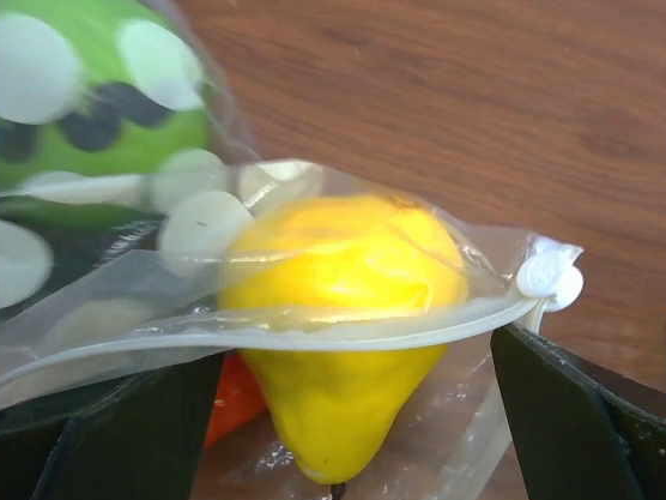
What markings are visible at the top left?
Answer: white round dots
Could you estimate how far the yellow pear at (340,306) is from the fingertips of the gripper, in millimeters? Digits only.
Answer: 35
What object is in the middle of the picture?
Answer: a pear in a clear bag
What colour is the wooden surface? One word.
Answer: brown
